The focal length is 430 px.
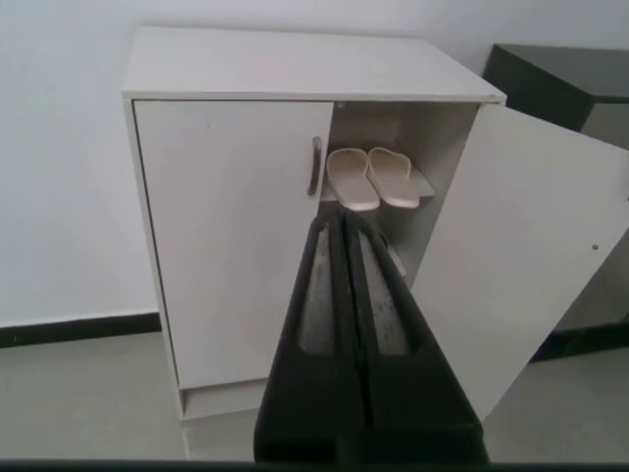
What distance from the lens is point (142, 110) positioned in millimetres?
500

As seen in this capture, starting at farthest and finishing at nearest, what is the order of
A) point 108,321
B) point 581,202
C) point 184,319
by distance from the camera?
point 108,321 > point 184,319 > point 581,202

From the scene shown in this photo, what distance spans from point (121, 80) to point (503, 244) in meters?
0.72

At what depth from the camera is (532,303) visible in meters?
0.73

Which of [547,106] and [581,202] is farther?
[547,106]

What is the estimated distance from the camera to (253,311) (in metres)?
0.80

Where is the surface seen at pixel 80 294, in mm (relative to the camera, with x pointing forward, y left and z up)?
(1048, 585, -146)

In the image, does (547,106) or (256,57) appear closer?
(256,57)

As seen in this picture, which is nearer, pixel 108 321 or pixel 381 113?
pixel 381 113

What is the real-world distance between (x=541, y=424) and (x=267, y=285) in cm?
93.6

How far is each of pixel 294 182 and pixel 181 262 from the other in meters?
0.22

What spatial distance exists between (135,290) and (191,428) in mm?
369

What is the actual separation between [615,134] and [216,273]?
724 millimetres

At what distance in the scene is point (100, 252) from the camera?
3.223ft

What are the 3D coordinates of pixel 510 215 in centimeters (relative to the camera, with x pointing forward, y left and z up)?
(69.4, -31.5, 3.3)

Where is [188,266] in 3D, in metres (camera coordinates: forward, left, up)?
(0.674, 0.202, -0.049)

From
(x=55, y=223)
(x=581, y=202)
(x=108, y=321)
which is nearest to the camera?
(x=581, y=202)

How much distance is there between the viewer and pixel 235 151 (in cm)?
57.0

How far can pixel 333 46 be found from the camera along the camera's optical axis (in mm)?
718

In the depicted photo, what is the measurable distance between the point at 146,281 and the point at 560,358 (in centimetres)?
126.0

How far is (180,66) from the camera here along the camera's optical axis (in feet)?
1.83

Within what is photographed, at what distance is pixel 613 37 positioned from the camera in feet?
3.12

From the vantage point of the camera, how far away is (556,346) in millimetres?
1310
